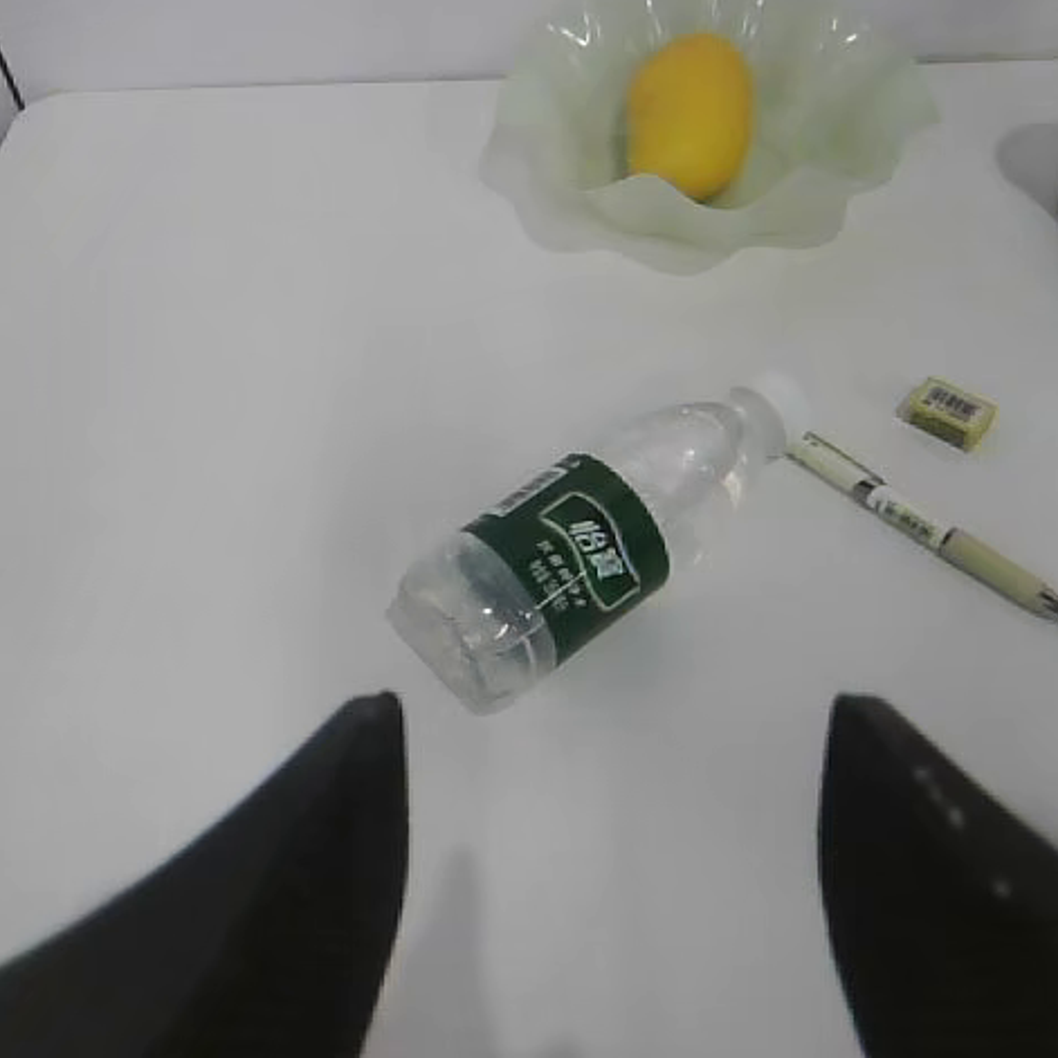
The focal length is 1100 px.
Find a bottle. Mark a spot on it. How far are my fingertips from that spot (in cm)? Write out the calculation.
Where the fingertips would meet: pixel (612, 804), depth: about 12.0 cm
Bottle: pixel (589, 540), depth: about 37.1 cm
Ahead = object depth - fingertip depth = 37.1 - 12.0 = 25.1 cm
Right of the fingertips: about -0.2 cm
Down from the fingertips: about -1.4 cm
Distance = sqrt(ahead^2 + right^2 + down^2) = sqrt(25.1^2 + (-0.2)^2 + (-1.4)^2) = 25.1 cm
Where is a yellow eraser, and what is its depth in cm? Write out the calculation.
Pixel: (937, 407)
Edges: (912, 393), (986, 431)
Size in the image = sqrt((986 - 912)^2 + (431 - 393)^2) = 83 px
True size: about 3.4 cm
Distance = focal length * true size / size in the image = 1100 * 3.4 / 83 = 45.1 cm
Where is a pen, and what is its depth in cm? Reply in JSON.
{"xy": [962, 551], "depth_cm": 42.6}
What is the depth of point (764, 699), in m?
0.39
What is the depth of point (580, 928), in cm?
34.1
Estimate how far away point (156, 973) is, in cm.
6.9
